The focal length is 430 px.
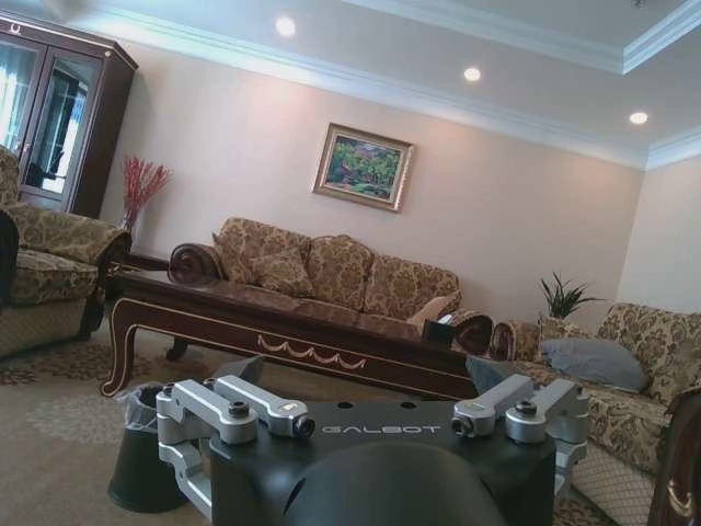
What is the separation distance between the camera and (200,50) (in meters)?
3.800

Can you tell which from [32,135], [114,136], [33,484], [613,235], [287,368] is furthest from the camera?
[613,235]

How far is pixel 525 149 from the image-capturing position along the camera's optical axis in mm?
3929

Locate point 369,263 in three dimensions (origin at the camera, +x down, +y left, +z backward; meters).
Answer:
(-0.019, -0.198, -3.599)

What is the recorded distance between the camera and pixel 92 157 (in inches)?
136.35

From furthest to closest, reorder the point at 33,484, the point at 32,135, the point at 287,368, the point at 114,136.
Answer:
the point at 114,136 → the point at 32,135 → the point at 287,368 → the point at 33,484

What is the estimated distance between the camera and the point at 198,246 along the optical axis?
290.4 centimetres

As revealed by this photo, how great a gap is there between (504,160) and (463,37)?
1290 mm

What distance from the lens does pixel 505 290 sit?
389.5 centimetres

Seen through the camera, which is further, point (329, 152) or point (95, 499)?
point (329, 152)

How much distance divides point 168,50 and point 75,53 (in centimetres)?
74.6

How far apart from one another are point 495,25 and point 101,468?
326.8cm

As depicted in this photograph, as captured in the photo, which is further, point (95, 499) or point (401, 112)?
point (401, 112)

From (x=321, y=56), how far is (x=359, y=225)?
1.506 meters

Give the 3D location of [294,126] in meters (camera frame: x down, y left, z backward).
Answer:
(-1.245, 0.463, -3.836)

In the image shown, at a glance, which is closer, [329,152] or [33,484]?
[33,484]

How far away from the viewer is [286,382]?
8.278 ft

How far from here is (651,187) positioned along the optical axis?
3.877 metres

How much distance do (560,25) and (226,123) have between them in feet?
8.828

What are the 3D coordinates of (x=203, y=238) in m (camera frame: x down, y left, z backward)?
(-0.240, 1.244, -3.743)

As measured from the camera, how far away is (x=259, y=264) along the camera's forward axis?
10.891ft

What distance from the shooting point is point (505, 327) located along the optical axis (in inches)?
107.75

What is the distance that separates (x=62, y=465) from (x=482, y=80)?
3.633 meters
